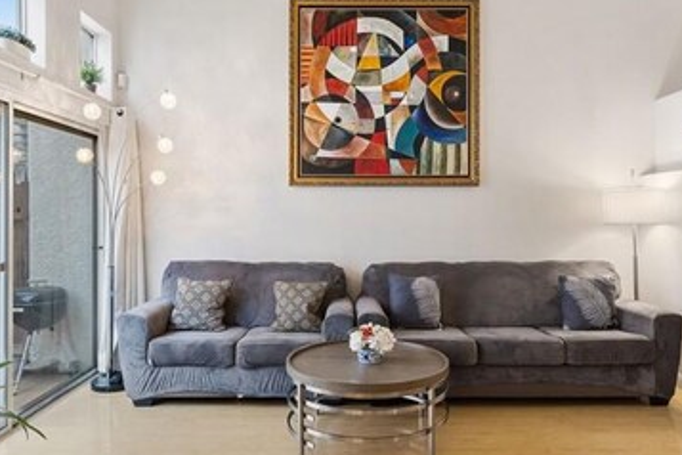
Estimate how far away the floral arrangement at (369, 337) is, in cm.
304.5
